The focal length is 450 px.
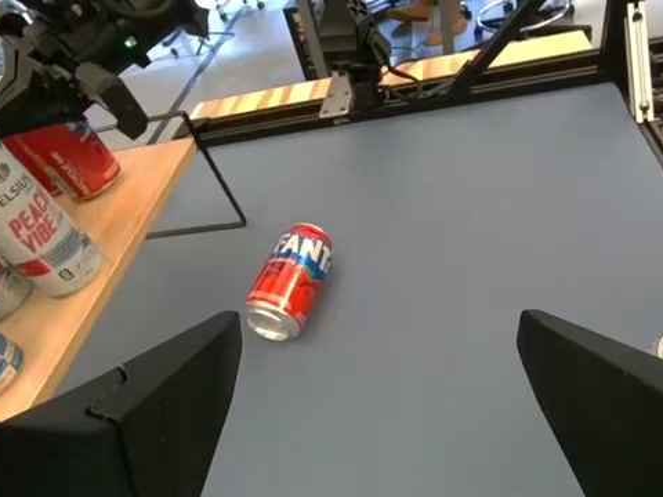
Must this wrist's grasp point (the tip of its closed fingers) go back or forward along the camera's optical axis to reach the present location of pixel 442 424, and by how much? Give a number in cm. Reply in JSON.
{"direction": "forward", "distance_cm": 25.1}

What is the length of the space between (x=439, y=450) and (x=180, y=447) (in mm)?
318

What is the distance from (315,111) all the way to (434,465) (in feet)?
1.954

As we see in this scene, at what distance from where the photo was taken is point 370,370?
0.412 m

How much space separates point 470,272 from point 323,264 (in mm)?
153

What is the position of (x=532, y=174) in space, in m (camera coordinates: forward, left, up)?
(0.533, -0.242, 0.089)

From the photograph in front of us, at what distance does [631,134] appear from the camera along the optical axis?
533 millimetres

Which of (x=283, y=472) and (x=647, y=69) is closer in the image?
(x=283, y=472)

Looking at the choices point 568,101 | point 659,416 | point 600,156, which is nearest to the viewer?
point 659,416

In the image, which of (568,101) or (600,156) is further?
(568,101)

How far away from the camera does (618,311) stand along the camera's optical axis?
386mm

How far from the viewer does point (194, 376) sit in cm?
8.0

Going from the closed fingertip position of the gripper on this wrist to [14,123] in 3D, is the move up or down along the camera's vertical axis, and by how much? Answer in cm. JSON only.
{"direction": "up", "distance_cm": 11.6}

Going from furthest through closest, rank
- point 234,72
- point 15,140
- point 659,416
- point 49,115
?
1. point 234,72
2. point 15,140
3. point 49,115
4. point 659,416

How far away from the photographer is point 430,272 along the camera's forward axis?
1.553 feet

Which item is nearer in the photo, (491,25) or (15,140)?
(15,140)

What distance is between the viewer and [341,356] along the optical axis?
430mm

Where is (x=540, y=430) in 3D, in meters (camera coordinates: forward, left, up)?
(0.338, -0.161, -0.140)

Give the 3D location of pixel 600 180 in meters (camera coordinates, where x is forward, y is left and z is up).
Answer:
(0.498, -0.304, 0.077)

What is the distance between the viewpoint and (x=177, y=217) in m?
0.678

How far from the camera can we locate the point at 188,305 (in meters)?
0.539

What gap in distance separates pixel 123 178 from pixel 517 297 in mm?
435

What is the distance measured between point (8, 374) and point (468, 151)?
546 millimetres

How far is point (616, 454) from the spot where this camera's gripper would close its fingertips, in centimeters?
5.3

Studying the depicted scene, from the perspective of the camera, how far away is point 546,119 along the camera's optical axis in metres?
0.598

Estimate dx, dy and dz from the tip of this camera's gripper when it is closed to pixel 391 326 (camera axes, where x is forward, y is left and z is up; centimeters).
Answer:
(33.0, -4.7, -5.7)

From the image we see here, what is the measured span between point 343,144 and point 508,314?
38.7 cm
